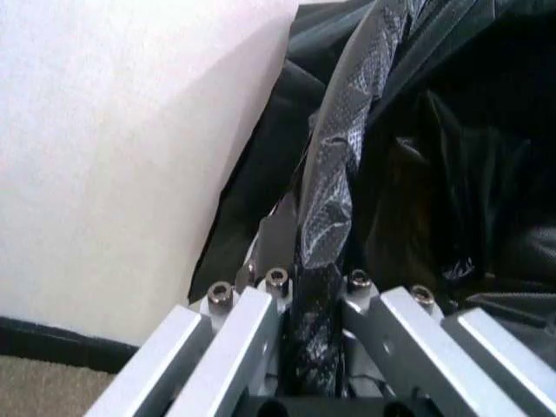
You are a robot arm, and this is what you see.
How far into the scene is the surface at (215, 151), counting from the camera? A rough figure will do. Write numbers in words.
thirty-three centimetres
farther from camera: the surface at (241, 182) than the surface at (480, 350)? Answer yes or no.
yes
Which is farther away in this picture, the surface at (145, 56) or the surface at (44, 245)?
the surface at (44, 245)
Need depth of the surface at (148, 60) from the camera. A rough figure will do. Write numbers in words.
twenty-eight centimetres
